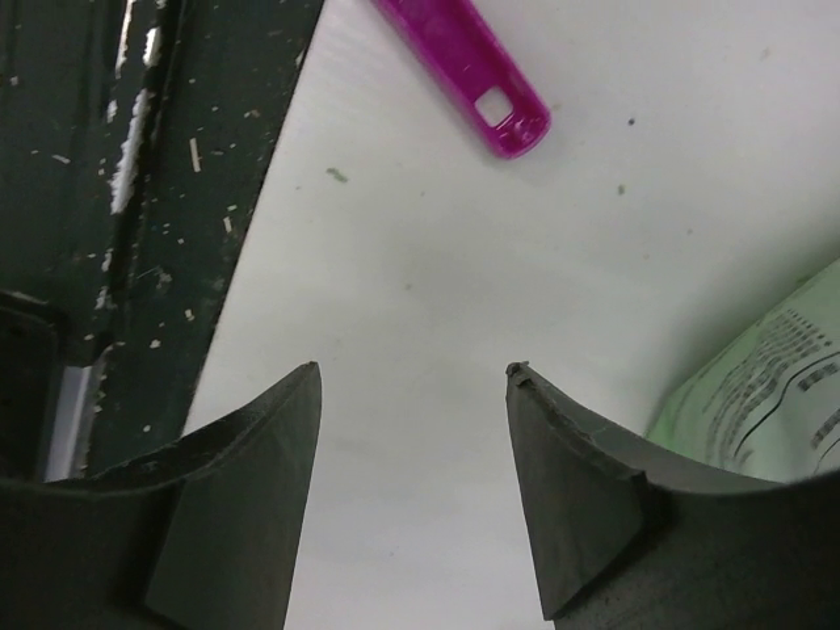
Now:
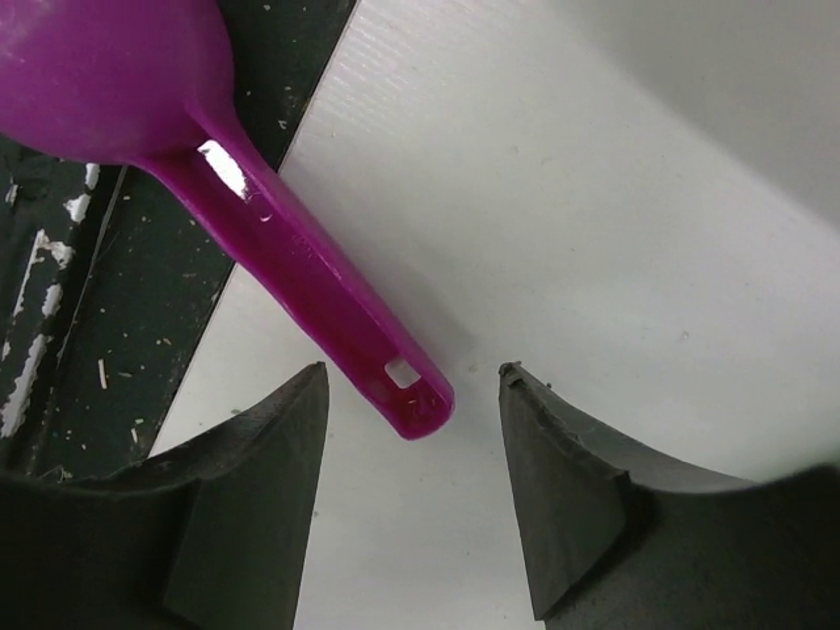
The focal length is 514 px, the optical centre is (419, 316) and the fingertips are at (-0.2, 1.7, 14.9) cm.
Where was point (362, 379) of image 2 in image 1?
[459, 103]
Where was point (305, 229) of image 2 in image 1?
out of view
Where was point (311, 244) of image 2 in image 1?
out of view
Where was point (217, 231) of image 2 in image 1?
out of view
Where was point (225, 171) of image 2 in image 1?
out of view
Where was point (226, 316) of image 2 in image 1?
[310, 82]
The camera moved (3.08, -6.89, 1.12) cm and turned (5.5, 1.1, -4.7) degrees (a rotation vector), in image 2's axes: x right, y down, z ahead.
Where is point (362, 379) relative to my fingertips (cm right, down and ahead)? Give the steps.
In image 1: (459, 103)
Lens distortion: small
Without the rotation = (459, 103) rotated by (-5.5, -1.1, 4.7) degrees = (463, 162)
Shift in y = 162 - 379 = -217 px
Pixels from centre = 162 - 316 = -154 px
Depth = (focal length * move down - pixels from centre * move ahead) / shift = (514 * (-6.89) - (-154) * 1.12) / (-217) = (-3541.46 - (-172.48)) / (-217) = -3368.98 / (-217) = 15.5 cm
Right of the camera = (x - centre x) * depth / focal length = (362 - 419) * 15.5 / 514 = -1.7 cm
Down from the camera = (y - centre y) * depth / focal length = (379 - 316) * 15.5 / 514 = 1.9 cm
Offset = (right, down, depth) - fingertips = (-1.7, 1.9, 15.5) - (-0.2, 1.7, 14.9) = (-1.5, 0.2, 0.6) cm
If I closed now, would that point be between the fingertips? yes
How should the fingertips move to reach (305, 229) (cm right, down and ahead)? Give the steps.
In image 1: out of view, so can't triangulate
Estimated depth: about 14.5 cm
Right of the camera = (x - centre x) * depth / focal length = (305 - 419) * 14.5 / 514 = -3.2 cm
Down from the camera = (y - centre y) * depth / focal length = (229 - 316) * 14.5 / 514 = -2.5 cm
Offset = (right, down, depth) - fingertips = (-3.2, -2.5, 14.5) - (-0.2, 1.7, 14.9) = (-3.0, -4.2, -0.4) cm
If I closed now, would that point be between the fingertips? no
